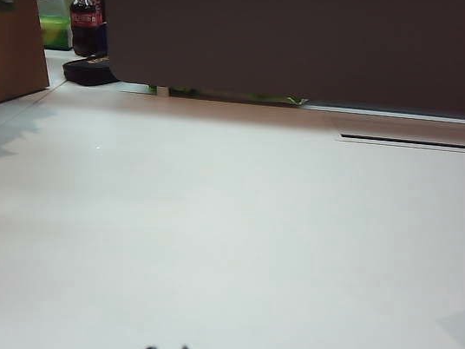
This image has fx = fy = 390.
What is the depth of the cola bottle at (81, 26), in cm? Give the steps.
True span ≈ 6.8 cm
Edge pixels: (71, 26), (99, 26)
Span in the image = 99 - 71 = 28 px
Distance from the camera = focal length · true span / span in the image = 390 · 6.8 / 28 = 94.7 cm
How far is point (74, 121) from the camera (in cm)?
61.3
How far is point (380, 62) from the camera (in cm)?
67.9
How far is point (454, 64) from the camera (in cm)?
66.9
